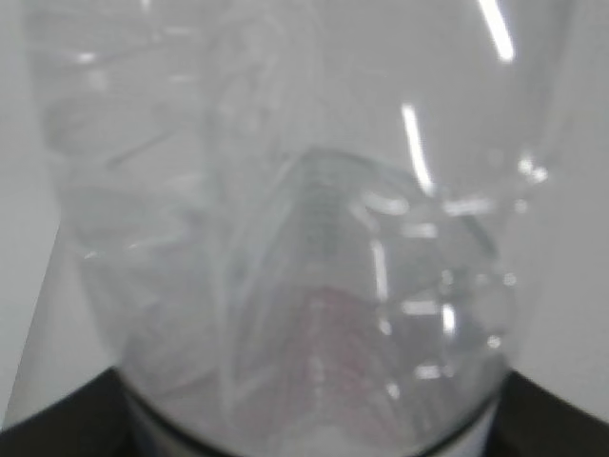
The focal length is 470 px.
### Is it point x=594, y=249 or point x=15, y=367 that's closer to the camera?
point x=594, y=249

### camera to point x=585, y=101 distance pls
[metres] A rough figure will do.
0.36 m

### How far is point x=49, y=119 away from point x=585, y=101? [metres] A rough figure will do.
0.45 m

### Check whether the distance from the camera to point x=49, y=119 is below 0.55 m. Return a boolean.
true

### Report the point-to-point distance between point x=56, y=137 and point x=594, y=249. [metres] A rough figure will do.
0.44 m

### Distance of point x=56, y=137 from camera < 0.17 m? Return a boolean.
false

